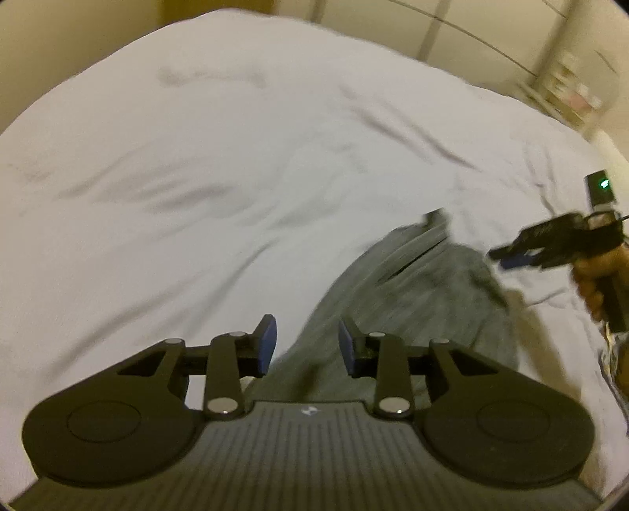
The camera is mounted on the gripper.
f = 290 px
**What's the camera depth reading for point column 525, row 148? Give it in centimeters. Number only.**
58.8

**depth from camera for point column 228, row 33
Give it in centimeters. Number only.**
54.9

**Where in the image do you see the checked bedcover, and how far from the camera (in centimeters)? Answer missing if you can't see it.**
missing

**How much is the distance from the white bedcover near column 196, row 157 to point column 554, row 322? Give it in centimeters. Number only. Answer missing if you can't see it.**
53.9

